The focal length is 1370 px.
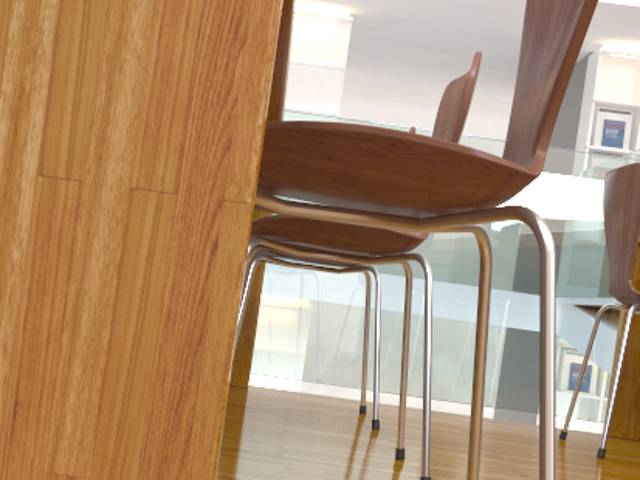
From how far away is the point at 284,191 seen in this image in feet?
4.01

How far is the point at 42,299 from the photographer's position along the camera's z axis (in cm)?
69

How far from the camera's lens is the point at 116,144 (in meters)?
0.70

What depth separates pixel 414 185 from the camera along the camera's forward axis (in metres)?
1.10

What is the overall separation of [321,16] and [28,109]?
9187 mm

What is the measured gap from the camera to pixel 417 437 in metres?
3.07

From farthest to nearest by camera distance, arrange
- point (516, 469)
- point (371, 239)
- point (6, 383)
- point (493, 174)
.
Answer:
point (516, 469) → point (371, 239) → point (493, 174) → point (6, 383)

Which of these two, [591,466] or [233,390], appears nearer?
[591,466]

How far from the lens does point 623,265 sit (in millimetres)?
3405

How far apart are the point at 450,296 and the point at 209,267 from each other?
11.0ft

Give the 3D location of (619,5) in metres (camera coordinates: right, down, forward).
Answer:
(1.83, -1.44, 8.81)

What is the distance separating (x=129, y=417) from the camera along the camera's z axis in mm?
691

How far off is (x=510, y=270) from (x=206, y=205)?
3402 millimetres

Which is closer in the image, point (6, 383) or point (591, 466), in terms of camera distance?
point (6, 383)

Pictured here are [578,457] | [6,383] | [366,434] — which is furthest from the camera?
[578,457]

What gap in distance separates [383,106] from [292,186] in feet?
42.6

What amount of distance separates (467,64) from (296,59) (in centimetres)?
200

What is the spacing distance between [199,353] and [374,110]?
13466 millimetres

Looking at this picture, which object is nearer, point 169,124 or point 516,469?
point 169,124

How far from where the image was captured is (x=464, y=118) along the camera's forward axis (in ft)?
7.17

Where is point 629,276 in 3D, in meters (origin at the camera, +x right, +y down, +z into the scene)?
(0.73, 0.09, 3.37)

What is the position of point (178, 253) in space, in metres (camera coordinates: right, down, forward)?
(-0.07, 0.01, 0.70)

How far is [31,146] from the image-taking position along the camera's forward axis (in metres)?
0.69
